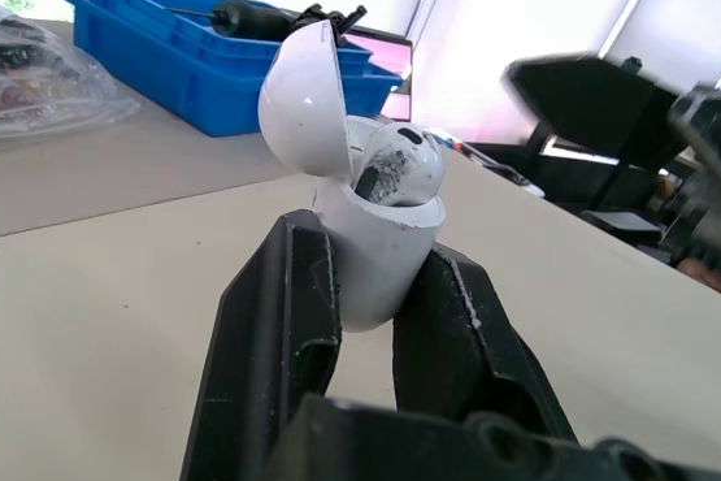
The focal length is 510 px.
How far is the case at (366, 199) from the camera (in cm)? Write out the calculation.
Real size ≈ 4.7 cm
Edges: (296, 32), (405, 293)
Apparent size = √((405 - 296)² + (293 - 32)²) = 283 px
Depth = focal length × real size / apparent size = 510 × 4.7 / 283 = 8.5 cm
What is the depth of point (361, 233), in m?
0.078
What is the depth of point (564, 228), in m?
0.582
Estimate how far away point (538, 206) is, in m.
0.621
